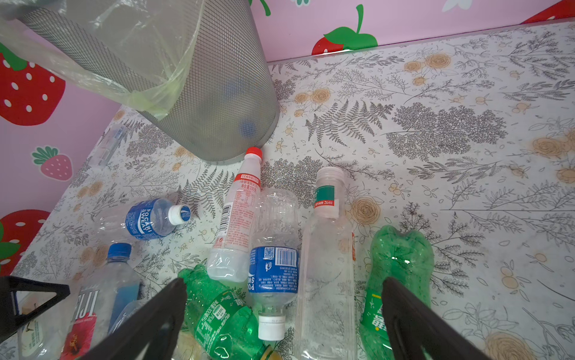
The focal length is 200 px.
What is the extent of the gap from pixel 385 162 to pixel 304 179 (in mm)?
129

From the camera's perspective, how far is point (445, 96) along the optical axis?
33.3cm

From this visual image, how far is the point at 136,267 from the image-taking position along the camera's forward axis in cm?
36.1

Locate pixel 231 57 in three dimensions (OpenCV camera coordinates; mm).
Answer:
(-69, -145, 265)

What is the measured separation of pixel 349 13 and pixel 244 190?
1.328ft

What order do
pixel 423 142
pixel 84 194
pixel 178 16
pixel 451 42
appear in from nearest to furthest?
pixel 178 16, pixel 423 142, pixel 451 42, pixel 84 194

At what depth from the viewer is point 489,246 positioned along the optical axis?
23.3 centimetres

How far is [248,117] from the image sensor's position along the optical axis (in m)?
0.336

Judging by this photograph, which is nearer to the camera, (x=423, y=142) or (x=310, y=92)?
(x=423, y=142)

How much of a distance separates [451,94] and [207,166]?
0.455 meters

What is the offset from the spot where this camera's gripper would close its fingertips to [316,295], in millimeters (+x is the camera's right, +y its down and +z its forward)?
(35, 68, 117)

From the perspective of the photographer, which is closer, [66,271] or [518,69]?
[518,69]

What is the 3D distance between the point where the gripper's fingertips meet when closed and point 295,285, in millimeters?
156

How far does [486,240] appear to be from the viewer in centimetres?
23.7

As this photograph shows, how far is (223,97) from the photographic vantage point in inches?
11.28

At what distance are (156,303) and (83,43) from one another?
23.6cm

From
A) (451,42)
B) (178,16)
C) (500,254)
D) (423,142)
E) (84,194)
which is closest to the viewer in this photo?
(178,16)

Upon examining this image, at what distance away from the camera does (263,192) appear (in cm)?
28.3

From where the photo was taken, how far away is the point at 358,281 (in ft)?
0.838

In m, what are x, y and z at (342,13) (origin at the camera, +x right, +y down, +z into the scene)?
(0.122, -0.316, 0.421)

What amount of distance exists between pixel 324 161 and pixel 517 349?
0.281m

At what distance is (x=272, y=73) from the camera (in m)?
0.493

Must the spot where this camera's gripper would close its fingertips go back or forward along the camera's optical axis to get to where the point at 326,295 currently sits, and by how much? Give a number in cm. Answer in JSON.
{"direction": "forward", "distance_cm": 11.6}

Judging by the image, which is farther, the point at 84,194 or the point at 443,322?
the point at 84,194

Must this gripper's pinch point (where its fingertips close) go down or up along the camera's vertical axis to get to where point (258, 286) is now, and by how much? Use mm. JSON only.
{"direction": "down", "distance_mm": 66}

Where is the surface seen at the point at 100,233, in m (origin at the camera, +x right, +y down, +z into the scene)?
(-0.312, 0.092, 0.343)

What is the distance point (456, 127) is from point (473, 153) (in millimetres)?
45
